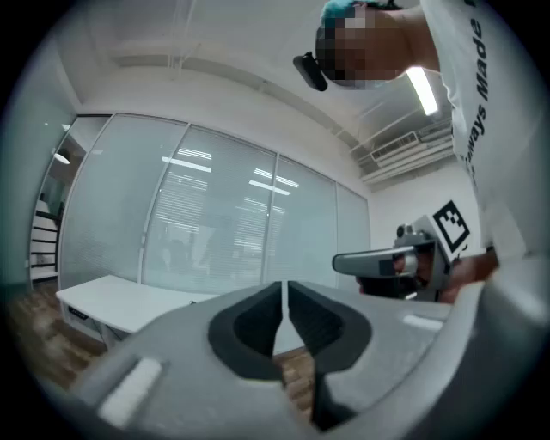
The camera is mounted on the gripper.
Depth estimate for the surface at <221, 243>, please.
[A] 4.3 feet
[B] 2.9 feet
[A]
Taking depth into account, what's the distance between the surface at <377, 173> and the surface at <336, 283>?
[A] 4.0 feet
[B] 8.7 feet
[B]
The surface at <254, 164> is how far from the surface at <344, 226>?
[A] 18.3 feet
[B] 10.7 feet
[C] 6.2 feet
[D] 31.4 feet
[C]
